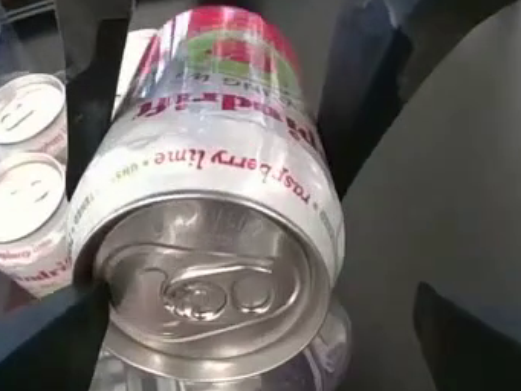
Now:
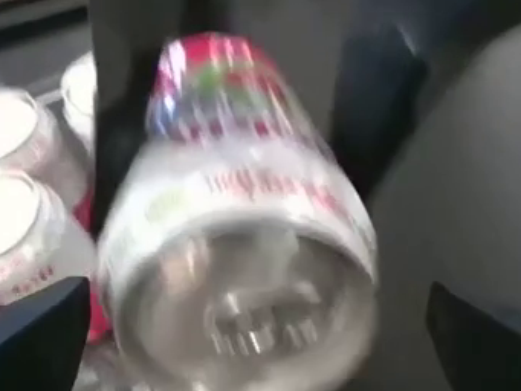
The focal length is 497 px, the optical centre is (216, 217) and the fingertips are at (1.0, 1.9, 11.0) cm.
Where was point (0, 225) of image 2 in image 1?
[25, 207]
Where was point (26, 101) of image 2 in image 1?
[54, 85]
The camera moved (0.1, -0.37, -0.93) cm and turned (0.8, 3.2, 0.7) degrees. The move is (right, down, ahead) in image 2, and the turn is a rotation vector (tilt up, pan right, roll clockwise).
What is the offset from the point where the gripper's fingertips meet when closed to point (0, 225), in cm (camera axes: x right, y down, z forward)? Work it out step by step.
Same point in image 1: (25, 207)
Lens distortion: small
Corrected for the turn = (25, 207) rotated by (-0.8, -3.2, -0.7) degrees = (-8, 216)
Disparity in y = 216 - 225 = -9 px, too small to triangulate
Depth ~ 26.4 cm
Right of the camera = (x - centre x) * depth / focal length = (0 - 216) * 26.4 / 497 = -11.5 cm
Down from the camera = (y - centre y) * depth / focal length = (225 - 217) * 26.4 / 497 = 0.4 cm
From the fingertips = (right, down, depth) - fingertips = (-11.5, 0.4, 26.4) - (1.0, 1.9, 11.0) = (-12.5, -1.5, 15.4) cm
Between the fingers? no
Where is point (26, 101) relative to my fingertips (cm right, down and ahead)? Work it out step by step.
Same point in image 1: (54, 85)
Lens distortion: small
Corrected for the turn = (54, 85) rotated by (-0.8, -3.2, -0.7) degrees = (22, 92)
Disparity in y = 92 - 101 = -9 px, too small to triangulate
Depth ~ 30.5 cm
Right of the camera ~ -11.8 cm
Down from the camera ~ -7.2 cm
From the fingertips = (right, down, depth) - fingertips = (-11.8, -7.2, 30.5) - (1.0, 1.9, 11.0) = (-12.8, -9.1, 19.5) cm
Between the fingers? no
